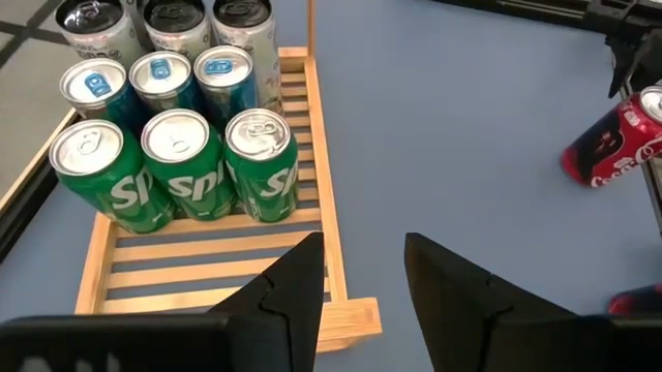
Input: Which side of the green can located at (95, 155), left or right from the camera's view, can a gripper come in from sideways with no risk of bumping the red Coca-Cola can located at (619, 143)?
Output: left
Input: If the red Coca-Cola can located at (619, 143) and the green can located at (95, 155) were both pushed rightward across the camera's view, which of the red Coca-Cola can located at (619, 143) or the green can located at (95, 155) would be in the lead?
Output: the red Coca-Cola can
Input: Suppose the image is a map with north at the top. Is the blue-tabbed can located at (95, 87) north of the red Coca-Cola can located at (619, 143)?
Output: yes
Input: After turning the picture upside down, would the red Coca-Cola can located at (619, 143) end up nearer the top edge than the blue-tabbed can located at (95, 87)?
Output: yes
